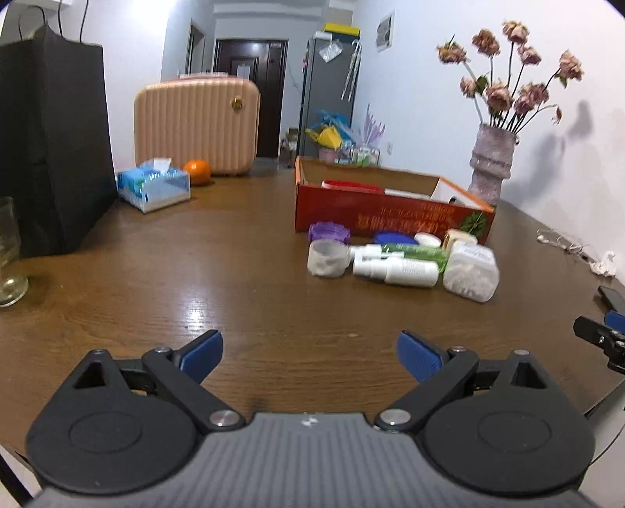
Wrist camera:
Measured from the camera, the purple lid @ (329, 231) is 390 millimeters away.
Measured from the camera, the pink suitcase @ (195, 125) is 577 millimeters away.
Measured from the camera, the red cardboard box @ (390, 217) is 407 millimeters away.
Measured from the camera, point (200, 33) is 2858 millimeters away.
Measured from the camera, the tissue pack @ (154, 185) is 431 millimeters away.
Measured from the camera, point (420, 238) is 402 millimeters away.
